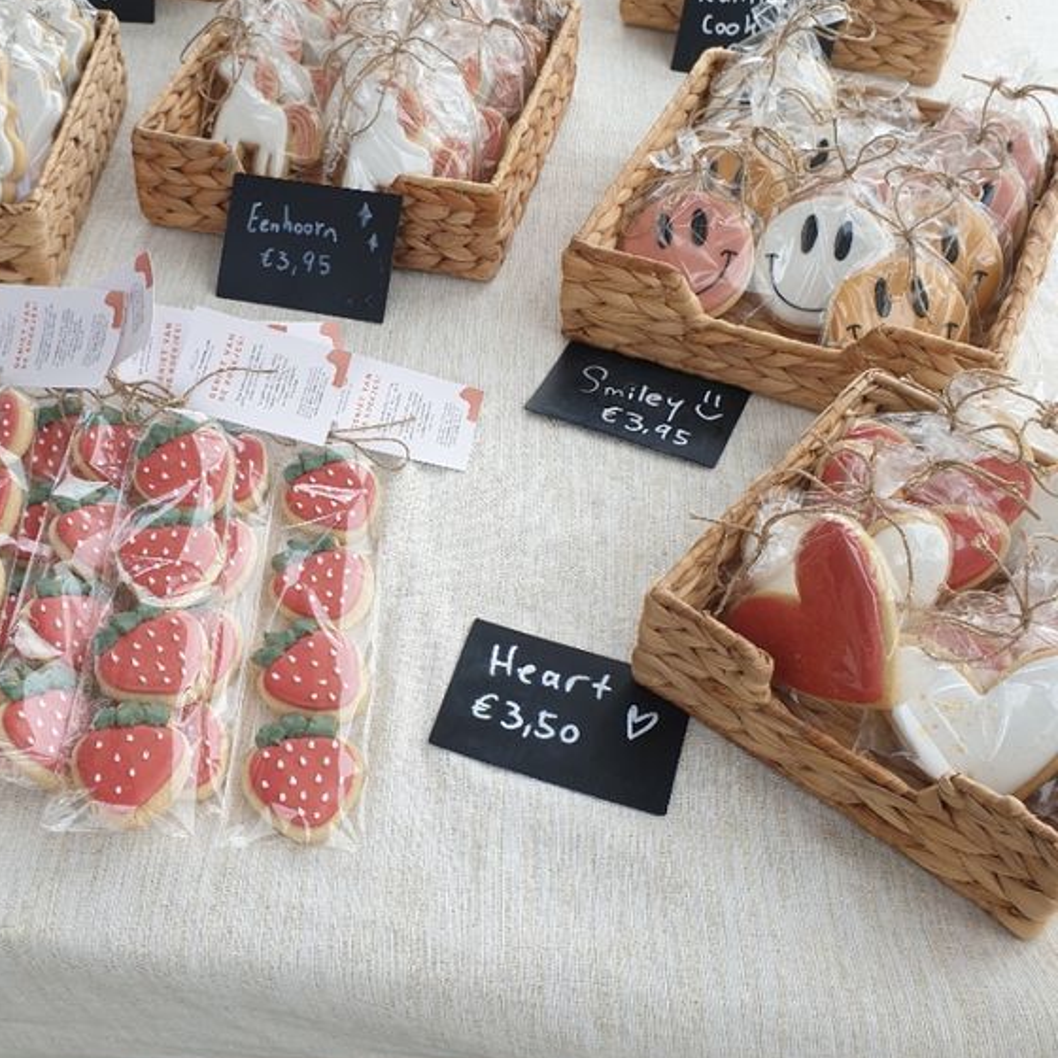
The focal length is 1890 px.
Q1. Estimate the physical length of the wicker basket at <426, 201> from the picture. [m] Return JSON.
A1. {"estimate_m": 0.230}

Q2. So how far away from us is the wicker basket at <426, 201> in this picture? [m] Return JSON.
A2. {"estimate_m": 1.045}

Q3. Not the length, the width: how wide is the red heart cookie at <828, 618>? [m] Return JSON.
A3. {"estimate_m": 0.079}

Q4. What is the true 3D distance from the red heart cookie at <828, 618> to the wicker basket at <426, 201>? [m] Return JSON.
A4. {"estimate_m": 0.354}

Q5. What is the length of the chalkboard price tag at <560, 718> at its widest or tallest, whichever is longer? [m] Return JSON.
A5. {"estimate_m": 0.110}

